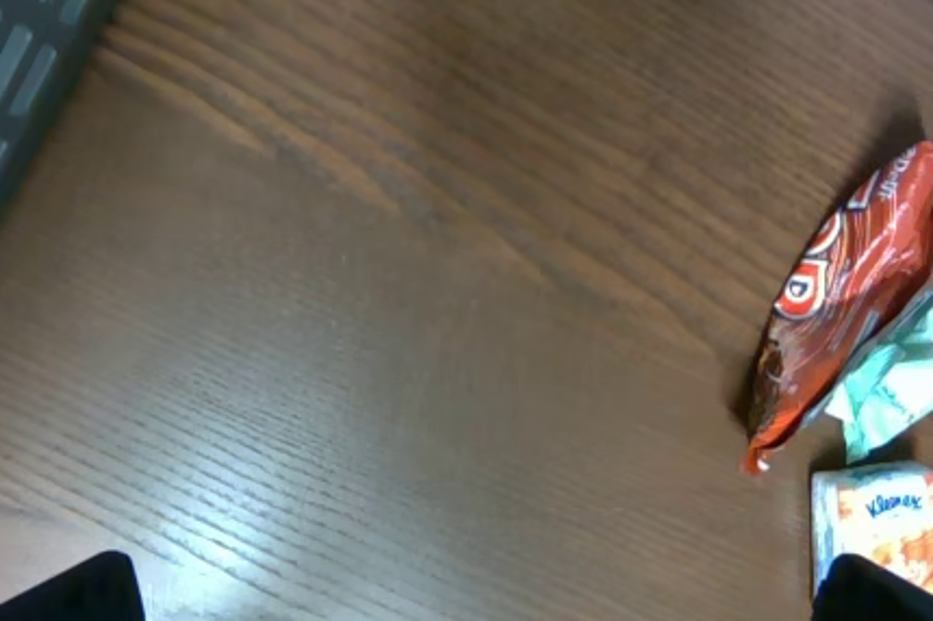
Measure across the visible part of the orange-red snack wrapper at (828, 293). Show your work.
Actual size ≈ 4.6 cm
Edges: (799, 265), (873, 336)
Size in the image = √((873 − 799)² + (336 − 265)²) = 103 px
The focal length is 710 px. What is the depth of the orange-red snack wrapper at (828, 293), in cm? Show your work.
Distance from the camera = focal length × actual size ÷ size in the image = 710 × 4.6 ÷ 103 = 31.7 cm
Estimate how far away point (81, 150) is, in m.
0.293
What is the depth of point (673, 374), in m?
0.332
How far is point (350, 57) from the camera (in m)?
0.303
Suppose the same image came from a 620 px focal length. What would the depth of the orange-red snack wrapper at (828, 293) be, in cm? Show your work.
Distance from the camera = focal length × actual size ÷ size in the image = 620 × 4.6 ÷ 103 = 27.7 cm
